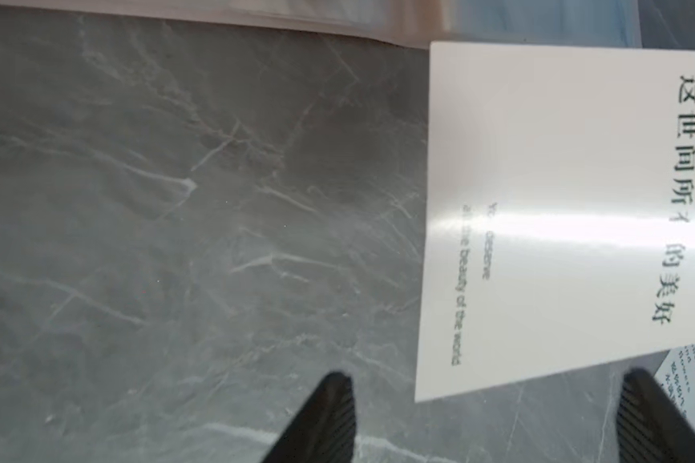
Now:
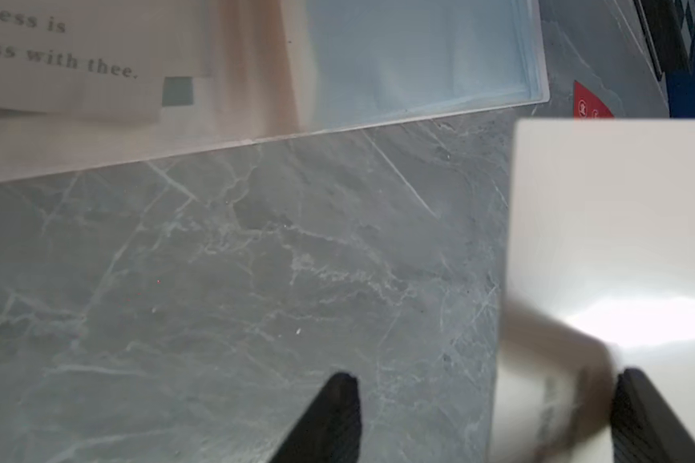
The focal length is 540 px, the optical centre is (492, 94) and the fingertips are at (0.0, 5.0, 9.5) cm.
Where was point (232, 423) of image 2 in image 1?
[379, 278]
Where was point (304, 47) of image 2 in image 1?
out of view
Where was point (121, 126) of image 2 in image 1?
out of view
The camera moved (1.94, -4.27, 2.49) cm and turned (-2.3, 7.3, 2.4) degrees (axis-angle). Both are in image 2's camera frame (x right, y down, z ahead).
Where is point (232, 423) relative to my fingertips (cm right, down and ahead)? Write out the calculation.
Same point in image 1: (379, 278)
Lens distortion: small
Corrected for the turn = (379, 278) rotated by (2.3, -7.3, -2.4) degrees = (315, 266)
Parallax in y = 266 - 423 = -157 px
Pixels from centre = 266 - 94 = 172 px
Depth = (focal length * move down - pixels from centre * move ahead) / parallax = (540 * (-4.27) - 172 * 2.49) / (-157) = (-2305.8 - 428.28) / (-157) = -2734.08 / (-157) = 17.4 cm
Right of the camera ~ -8.4 cm
Down from the camera ~ 9.9 cm
From the fingertips = (right, down, depth) - fingertips = (-8.4, 9.9, 17.4) - (0.0, 5.0, 9.5) = (-8.4, 4.9, 7.9) cm
Is that point where the fingertips would close? no
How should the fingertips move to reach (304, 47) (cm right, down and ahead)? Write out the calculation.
Same point in image 1: out of view, so can't triangulate
Estimated depth ~ 19.2 cm
Right of the camera = (x - centre x) * depth / focal length = (304 - 492) * 19.2 / 540 = -6.7 cm
Down from the camera = (y - centre y) * depth / focal length = (47 - 94) * 19.2 / 540 = -1.7 cm
From the fingertips = (right, down, depth) - fingertips = (-6.7, -1.7, 19.2) - (0.0, 5.0, 9.5) = (-6.7, -6.7, 9.7) cm
Is that point where the fingertips would close? no
